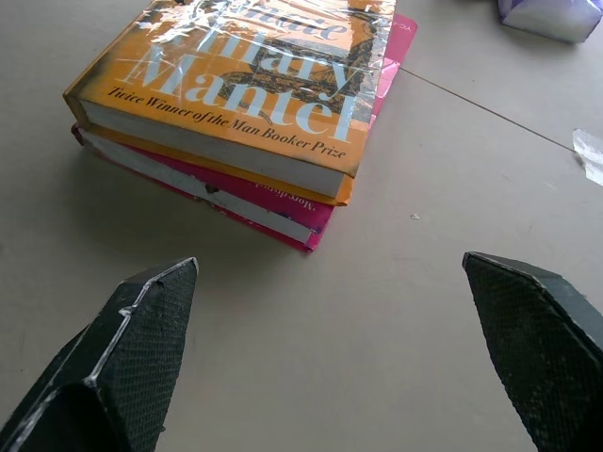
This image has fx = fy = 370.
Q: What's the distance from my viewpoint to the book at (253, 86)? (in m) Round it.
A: The camera is 0.20 m from the book at (253, 86).
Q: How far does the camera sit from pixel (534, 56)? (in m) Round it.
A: Roughly 0.37 m.
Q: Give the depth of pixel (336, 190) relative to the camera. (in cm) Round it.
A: Close to 19 cm.
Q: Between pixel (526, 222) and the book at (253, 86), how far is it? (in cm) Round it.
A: I get 21 cm.
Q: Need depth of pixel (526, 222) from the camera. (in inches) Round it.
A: Depth: 10 in.
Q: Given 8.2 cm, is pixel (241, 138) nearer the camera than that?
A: nope
